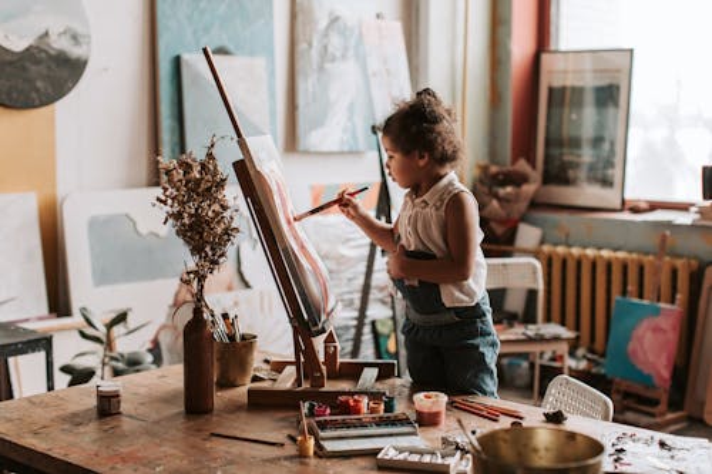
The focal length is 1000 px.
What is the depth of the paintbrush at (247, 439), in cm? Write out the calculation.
Edges: (209, 433), (285, 445)
Real size parallel to the image plane ~ 17.7 cm
Size in the image = sqrt((285 - 209)**2 + (445 - 433)**2) = 77 px
Distance = focal length * real size / size in the image = 1000 * 17.7 / 77 = 229.9 cm
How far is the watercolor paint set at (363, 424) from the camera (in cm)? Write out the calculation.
Edges: (310, 429), (415, 422)
Real size parallel to the image plane ~ 24.6 cm
Size in the image = sqrt((415 - 310)**2 + (429 - 422)**2) = 105 px
Distance = focal length * real size / size in the image = 1000 * 24.6 / 105 = 234.3 cm
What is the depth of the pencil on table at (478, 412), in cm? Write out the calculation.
Edges: (450, 402), (499, 420)
Real size parallel to the image plane ~ 12.9 cm
Size in the image = sqrt((499 - 450)**2 + (420 - 402)**2) = 52 px
Distance = focal length * real size / size in the image = 1000 * 12.9 / 52 = 248.1 cm
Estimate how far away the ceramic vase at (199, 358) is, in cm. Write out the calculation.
Edges: (199, 304), (198, 414)
Real size parallel to the image plane ~ 27.9 cm
Size in the image = sqrt((199 - 198)**2 + (414 - 304)**2) = 110 px
Distance = focal length * real size / size in the image = 1000 * 27.9 / 110 = 253.6 cm
